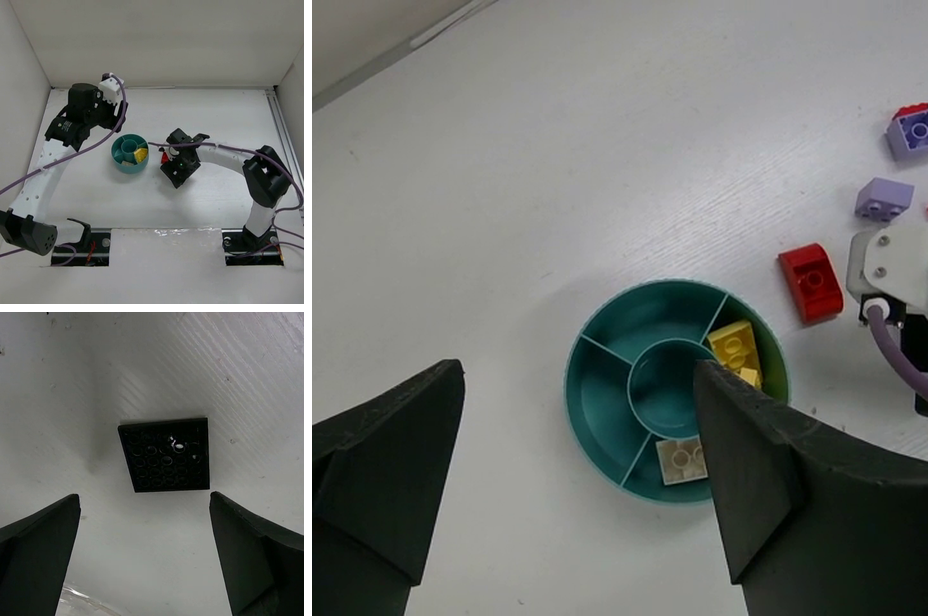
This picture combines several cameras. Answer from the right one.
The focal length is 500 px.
- length (the red brick at (811, 282)) (centimeters): 6.3
- the red brick at (811, 282) width estimate (centimeters): 3.8
- camera-to-central round cup at (661, 385) distance (centimeters): 39.5
